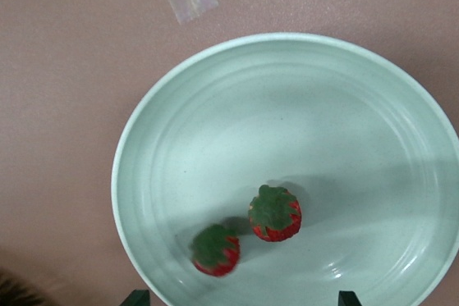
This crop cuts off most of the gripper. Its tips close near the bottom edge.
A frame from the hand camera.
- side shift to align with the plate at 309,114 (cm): 3 right
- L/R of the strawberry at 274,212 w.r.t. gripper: right
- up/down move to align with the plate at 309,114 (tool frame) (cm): 10 up
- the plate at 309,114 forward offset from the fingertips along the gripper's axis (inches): 1
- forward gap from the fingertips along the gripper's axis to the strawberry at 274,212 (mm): 13
